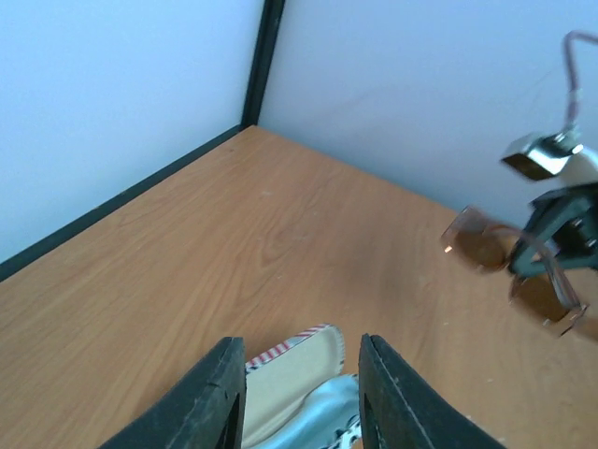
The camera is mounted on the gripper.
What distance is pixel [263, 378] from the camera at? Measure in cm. around 28.8 centimeters
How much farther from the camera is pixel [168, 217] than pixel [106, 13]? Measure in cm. around 10.0 centimeters
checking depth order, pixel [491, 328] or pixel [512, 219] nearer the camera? pixel [491, 328]
